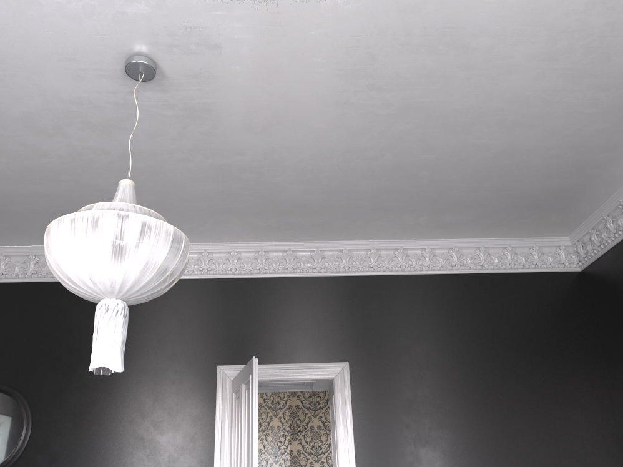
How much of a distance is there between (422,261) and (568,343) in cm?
181

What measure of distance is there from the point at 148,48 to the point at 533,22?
2455mm

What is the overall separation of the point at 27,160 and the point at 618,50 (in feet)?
15.1

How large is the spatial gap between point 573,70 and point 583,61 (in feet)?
0.31

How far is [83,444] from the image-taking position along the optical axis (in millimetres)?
5427

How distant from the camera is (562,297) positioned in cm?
633

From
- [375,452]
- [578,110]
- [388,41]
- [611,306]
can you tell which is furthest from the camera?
[611,306]

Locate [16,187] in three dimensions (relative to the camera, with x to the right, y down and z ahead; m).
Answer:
(-2.70, -0.42, 5.06)

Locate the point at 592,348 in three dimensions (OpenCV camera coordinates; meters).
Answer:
(3.10, 1.26, 6.08)

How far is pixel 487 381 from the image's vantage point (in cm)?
587

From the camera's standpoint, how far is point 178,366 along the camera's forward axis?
580 centimetres

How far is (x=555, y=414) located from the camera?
5756mm

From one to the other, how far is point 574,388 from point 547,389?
0.30 metres

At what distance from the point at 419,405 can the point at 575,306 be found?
2.18m

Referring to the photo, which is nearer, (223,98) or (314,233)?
(223,98)

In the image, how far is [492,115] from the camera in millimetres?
4373

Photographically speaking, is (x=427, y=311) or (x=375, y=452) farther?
(x=427, y=311)

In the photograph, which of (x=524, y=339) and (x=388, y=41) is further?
(x=524, y=339)

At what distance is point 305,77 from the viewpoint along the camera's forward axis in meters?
3.89

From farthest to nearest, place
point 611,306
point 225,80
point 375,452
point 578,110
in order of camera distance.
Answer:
point 611,306 → point 375,452 → point 578,110 → point 225,80

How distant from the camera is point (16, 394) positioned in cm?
556

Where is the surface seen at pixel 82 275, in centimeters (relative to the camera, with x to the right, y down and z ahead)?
(-117, 21, 282)

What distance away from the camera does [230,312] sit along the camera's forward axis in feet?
19.9
